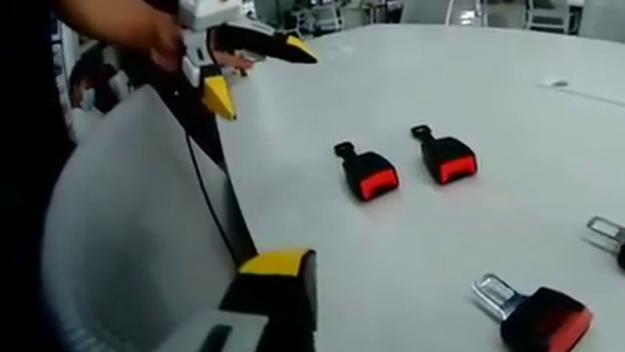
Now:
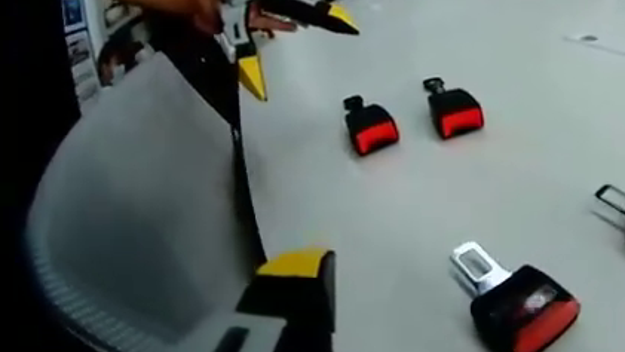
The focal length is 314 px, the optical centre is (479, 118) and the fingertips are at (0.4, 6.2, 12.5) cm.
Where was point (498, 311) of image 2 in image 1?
[524, 326]
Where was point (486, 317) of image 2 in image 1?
[514, 333]
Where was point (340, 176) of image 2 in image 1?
[347, 222]
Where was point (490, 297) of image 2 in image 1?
[516, 317]
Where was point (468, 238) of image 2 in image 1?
[484, 271]
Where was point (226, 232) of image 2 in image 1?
[223, 269]
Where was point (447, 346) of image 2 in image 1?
out of view
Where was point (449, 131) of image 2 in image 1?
[446, 177]
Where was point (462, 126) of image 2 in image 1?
[457, 173]
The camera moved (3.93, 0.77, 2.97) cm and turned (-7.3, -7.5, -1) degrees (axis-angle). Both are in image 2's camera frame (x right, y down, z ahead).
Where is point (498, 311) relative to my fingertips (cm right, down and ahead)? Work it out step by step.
In image 1: (524, 326)
Lens distortion: too large to triangulate
Estimated depth ~ 14.3 cm
Right of the camera ~ 1.0 cm
Down from the camera ~ 10.2 cm
From the fingertips = (right, down, depth) - fingertips = (1.0, 10.2, 14.3) - (0.4, 6.2, 12.5) = (0.6, 4.0, 1.8) cm
Between the fingers? no
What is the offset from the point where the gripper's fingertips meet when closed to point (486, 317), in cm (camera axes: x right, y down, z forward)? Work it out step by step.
In image 1: (514, 333)
Lens distortion: too large to triangulate
Estimated depth ~ 14.2 cm
Right of the camera ~ 0.3 cm
Down from the camera ~ 10.5 cm
From the fingertips = (right, down, depth) - fingertips = (0.3, 10.5, 14.2) - (0.4, 6.2, 12.5) = (-0.1, 4.3, 1.7) cm
Between the fingers? no
